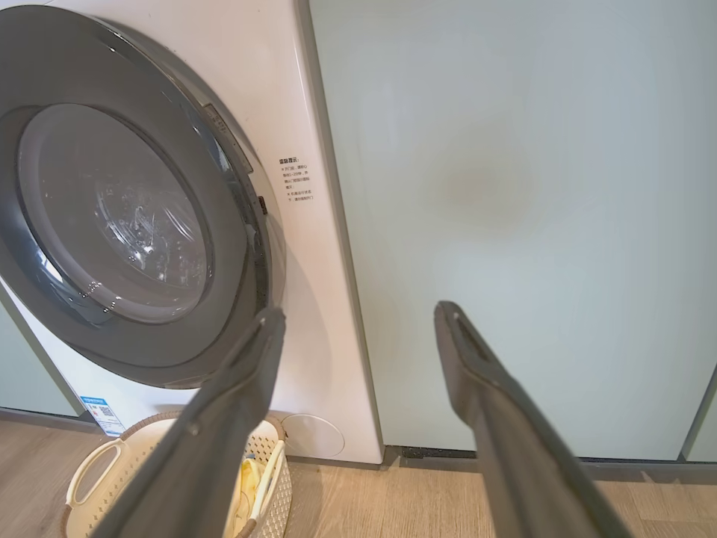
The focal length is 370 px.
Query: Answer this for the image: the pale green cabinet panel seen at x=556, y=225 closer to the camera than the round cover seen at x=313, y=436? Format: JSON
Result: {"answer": true}
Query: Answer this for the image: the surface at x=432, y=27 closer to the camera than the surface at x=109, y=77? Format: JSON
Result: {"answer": true}
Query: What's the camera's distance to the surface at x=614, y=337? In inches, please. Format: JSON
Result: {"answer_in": 16.1}
